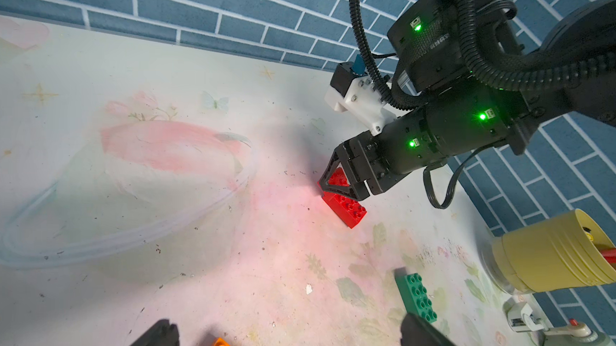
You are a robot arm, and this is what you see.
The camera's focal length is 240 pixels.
If the gripper ignored the item closer to the image's top edge, which of the green lego brick at (x=418, y=303) or the red lego at (x=349, y=210) would it pick?
=> The green lego brick
Would shoving the green lego brick at (x=418, y=303) leftward bring it closer to the middle of the picture?
=> Yes
